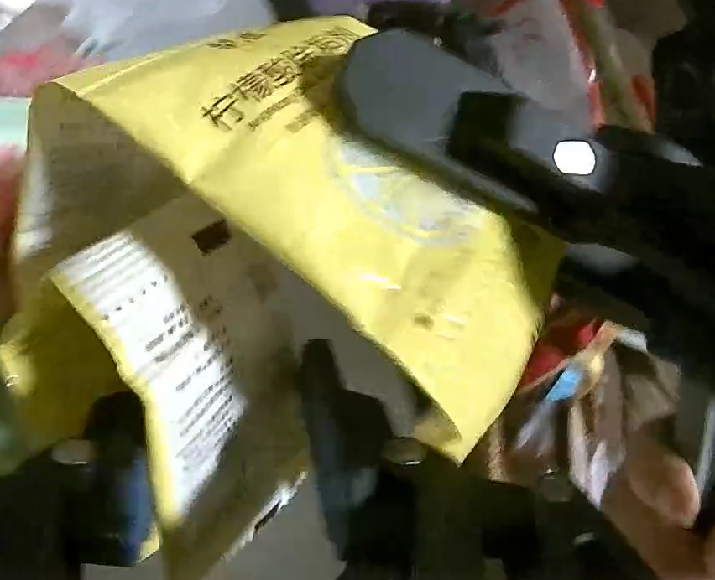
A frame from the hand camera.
At what distance from the camera does the surface at (409, 458) appear? Round it. Answer in a sentence. Answer: Along the camera's viewing axis, the surface at (409, 458) is 0.09 metres out.
What depth would a depth sensor at the camera report for the surface at (519, 404)? Round it. Answer in a sentence. Answer: The photo places the surface at (519, 404) at a depth of 0.39 metres.
nearer the camera? the surface at (624, 35) or the surface at (416, 163)
Answer in a sentence. Answer: Checking the surface at (624, 35) against the surface at (416, 163), the one with less depth is the surface at (416, 163).
I need to know if the surface at (129, 472) is closer than 0.046 metres to the camera. Answer: no
Q: distance between the surface at (419, 163) and the surface at (519, 404)? Round it. Answer in a sentence. Answer: Going straight from the surface at (419, 163) to the surface at (519, 404) covers 0.35 metres.
